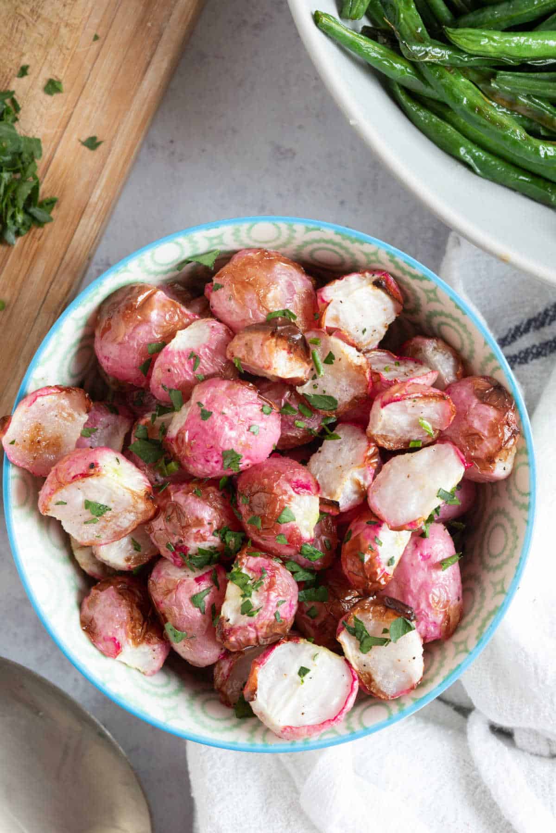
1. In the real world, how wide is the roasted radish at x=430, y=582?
0.9 inches
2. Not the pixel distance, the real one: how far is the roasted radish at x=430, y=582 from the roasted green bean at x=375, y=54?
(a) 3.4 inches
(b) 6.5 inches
b
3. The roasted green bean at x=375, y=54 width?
0.3 inches
